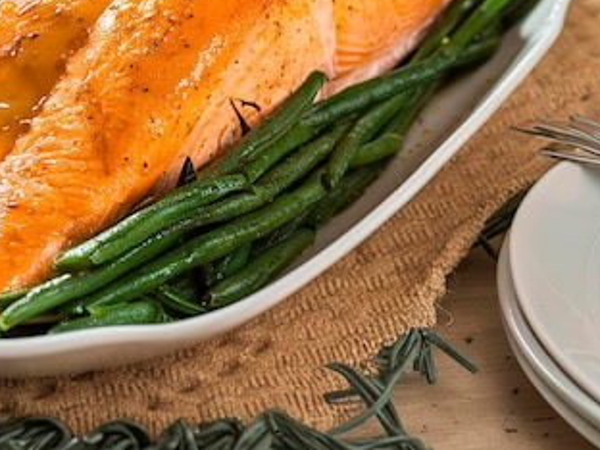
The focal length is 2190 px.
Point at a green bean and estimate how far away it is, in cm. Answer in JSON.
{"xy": [200, 202], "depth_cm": 81.4}
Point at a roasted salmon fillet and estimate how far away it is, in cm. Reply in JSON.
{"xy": [158, 50], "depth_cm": 83.5}
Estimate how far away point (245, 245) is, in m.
0.826
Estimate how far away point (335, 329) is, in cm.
82.9
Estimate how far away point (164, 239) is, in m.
0.804
